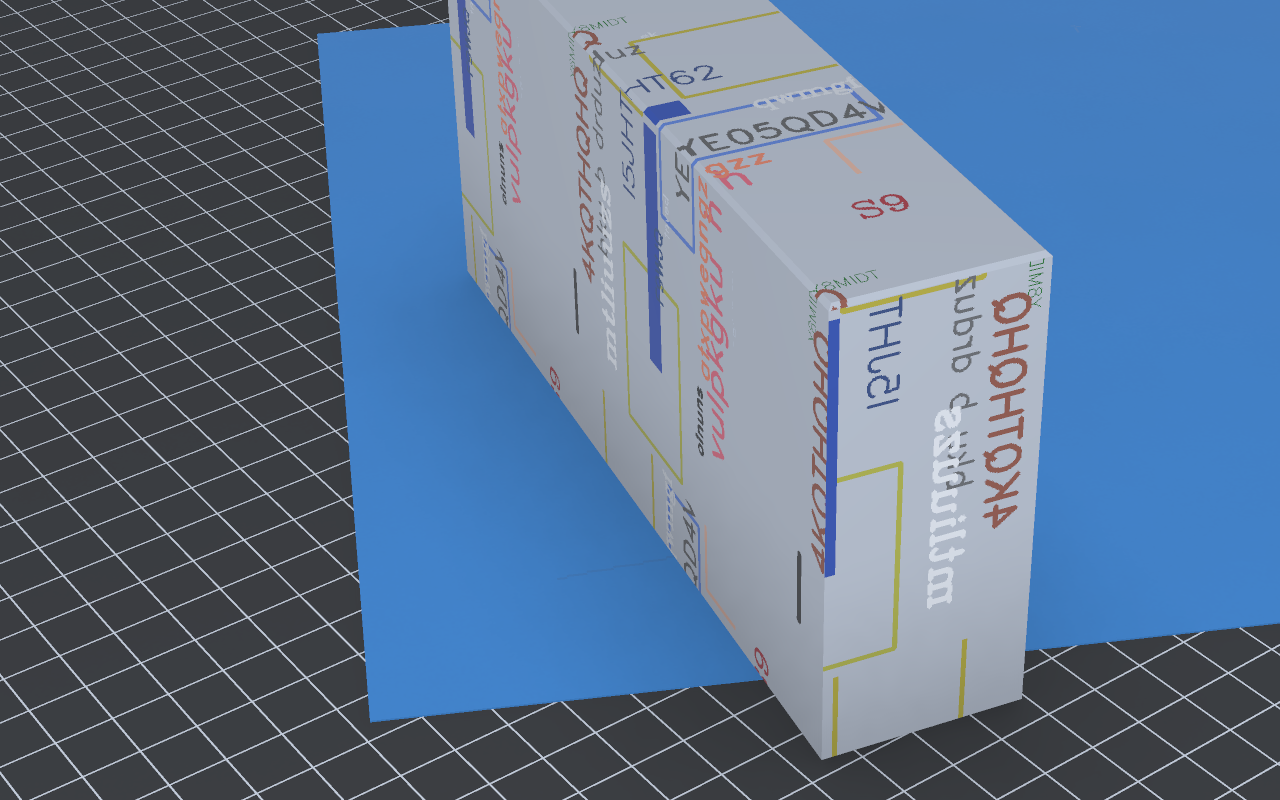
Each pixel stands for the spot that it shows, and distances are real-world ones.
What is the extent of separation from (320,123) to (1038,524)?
21.8 centimetres

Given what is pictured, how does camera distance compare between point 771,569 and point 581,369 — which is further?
point 581,369

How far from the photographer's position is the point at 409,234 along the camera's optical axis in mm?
559

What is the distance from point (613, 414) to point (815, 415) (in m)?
0.10

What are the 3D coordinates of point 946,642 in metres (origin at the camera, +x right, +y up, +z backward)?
(0.048, -0.038, -0.411)

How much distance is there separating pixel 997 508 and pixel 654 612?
7.3 cm

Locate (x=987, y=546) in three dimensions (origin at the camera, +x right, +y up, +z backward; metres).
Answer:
(0.054, -0.023, -0.404)

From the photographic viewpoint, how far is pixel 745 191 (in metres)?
0.40

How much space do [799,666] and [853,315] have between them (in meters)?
0.07

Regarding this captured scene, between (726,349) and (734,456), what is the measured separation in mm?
19

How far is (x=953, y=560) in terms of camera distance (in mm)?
402

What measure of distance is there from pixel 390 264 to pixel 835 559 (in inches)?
7.24

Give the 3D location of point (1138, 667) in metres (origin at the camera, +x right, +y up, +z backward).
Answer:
(0.083, -0.044, -0.432)

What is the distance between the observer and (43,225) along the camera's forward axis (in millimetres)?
567

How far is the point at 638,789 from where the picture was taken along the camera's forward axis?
410 millimetres

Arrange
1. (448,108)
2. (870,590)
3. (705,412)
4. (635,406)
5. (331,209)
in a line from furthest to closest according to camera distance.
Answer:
(448,108)
(331,209)
(635,406)
(705,412)
(870,590)

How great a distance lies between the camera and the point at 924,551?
399 mm

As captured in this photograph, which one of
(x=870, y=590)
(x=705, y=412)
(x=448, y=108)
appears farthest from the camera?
(x=448, y=108)

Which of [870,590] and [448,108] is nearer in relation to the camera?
[870,590]

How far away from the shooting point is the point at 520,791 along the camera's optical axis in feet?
1.35

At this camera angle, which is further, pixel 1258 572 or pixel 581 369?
pixel 581 369

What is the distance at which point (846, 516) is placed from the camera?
38.9 centimetres

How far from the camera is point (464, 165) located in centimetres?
52.7
